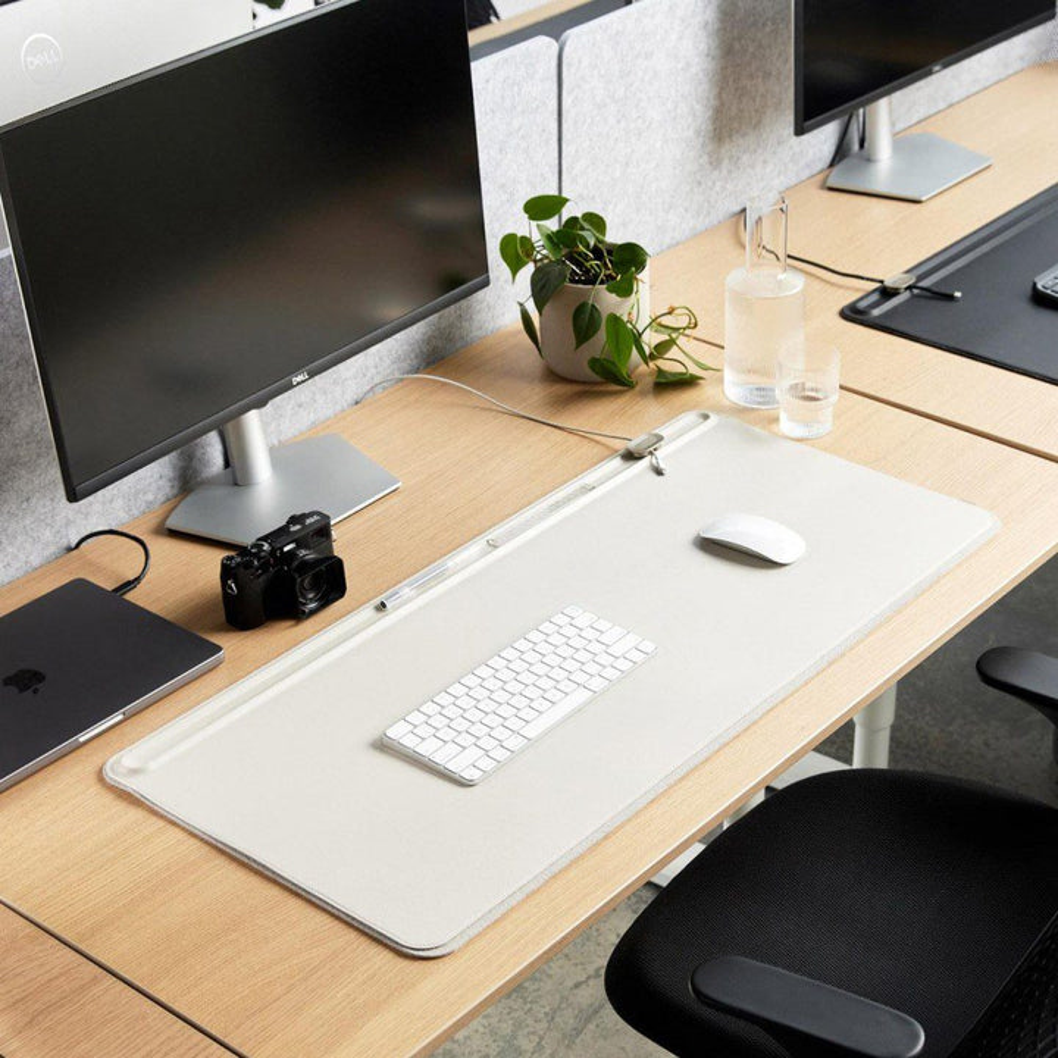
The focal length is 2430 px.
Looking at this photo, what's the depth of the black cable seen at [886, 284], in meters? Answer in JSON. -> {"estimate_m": 3.16}
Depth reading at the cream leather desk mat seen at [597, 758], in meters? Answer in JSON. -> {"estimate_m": 2.39}
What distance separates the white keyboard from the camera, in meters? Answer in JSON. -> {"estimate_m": 2.46}
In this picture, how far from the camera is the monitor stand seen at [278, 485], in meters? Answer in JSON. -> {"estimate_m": 2.80}
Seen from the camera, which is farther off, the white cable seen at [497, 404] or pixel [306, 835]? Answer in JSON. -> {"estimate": "white cable seen at [497, 404]"}
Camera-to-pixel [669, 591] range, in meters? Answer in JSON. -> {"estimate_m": 2.60}
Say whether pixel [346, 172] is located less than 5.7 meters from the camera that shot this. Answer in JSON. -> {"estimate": true}
